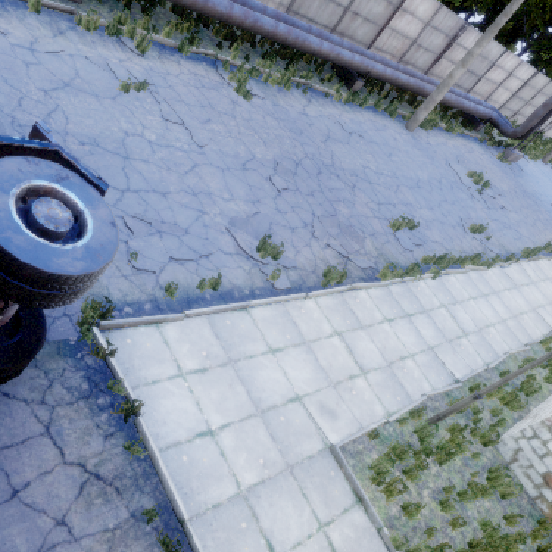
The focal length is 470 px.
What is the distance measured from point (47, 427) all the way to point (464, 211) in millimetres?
18516

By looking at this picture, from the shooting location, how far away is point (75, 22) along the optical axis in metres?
12.4

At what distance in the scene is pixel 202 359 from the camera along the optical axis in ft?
25.0

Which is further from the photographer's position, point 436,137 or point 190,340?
point 436,137

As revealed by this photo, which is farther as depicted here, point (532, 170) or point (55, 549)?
point (532, 170)

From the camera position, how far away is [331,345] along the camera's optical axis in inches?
383

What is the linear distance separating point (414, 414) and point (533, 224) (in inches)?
761

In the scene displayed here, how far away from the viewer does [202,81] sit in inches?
562

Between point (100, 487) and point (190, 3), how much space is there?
13941mm

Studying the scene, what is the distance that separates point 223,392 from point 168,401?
3.25ft

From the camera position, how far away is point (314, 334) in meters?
9.64

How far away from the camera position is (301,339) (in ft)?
30.6

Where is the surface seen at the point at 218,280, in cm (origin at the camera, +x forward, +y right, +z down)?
(886, -109, 14)

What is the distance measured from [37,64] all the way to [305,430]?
9318mm

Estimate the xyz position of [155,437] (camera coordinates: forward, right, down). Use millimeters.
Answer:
(6240, -1689, 2274)

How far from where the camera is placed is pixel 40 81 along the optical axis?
33.1 ft

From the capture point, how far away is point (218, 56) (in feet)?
51.8

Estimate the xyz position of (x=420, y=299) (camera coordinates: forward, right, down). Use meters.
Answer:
(13.17, 3.94, 0.74)

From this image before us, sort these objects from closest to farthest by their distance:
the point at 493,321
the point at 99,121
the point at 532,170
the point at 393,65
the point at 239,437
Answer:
the point at 239,437, the point at 99,121, the point at 493,321, the point at 393,65, the point at 532,170

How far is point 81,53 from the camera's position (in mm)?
11653

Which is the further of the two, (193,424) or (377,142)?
(377,142)

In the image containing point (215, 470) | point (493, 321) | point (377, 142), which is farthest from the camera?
point (377, 142)

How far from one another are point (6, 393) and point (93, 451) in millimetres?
1279
